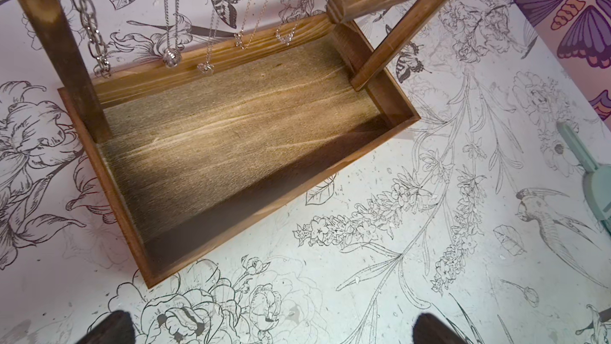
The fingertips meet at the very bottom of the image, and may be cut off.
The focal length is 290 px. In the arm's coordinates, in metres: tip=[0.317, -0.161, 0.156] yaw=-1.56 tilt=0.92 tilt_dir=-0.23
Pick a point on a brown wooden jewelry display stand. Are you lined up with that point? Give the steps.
Brown wooden jewelry display stand: at (203, 150)
Spot straight below the gripper: (218, 312)
Error right in the image: about -0.024 m
Error up in the image: about 0.124 m
Image right, in the arm's axes = (cos(yaw), sin(yaw)) = (cos(-1.56), sin(-1.56)) = (0.011, -1.000)
Image up, in the arm's axes = (-sin(yaw), cos(yaw)) = (1.000, 0.011)
Move = error right * image right + error up * image up = -0.024 * (0.011, -1.000) + 0.124 * (1.000, 0.011) = (0.124, 0.025) m
Target = tip + move = (0.317, -0.161) + (0.124, 0.025) = (0.441, -0.136) m
Length of the move = sqrt(0.124^2 + 0.025^2) = 0.126 m
Lined up (within 0.02 m)? 0.126 >= 0.02, so no
